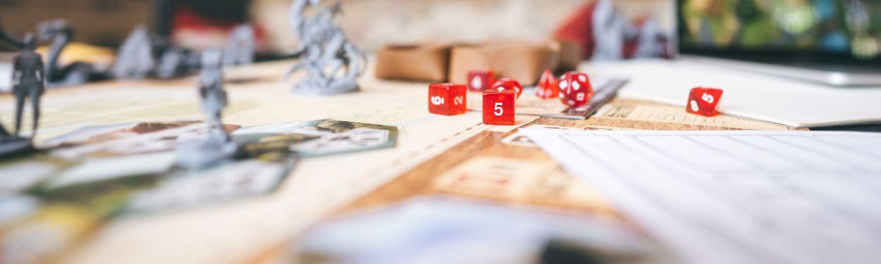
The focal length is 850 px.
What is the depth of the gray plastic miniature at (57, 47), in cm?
63.0
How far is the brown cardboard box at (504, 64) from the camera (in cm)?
61.9
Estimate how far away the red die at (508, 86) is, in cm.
51.6
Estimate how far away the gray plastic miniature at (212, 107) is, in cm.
35.3
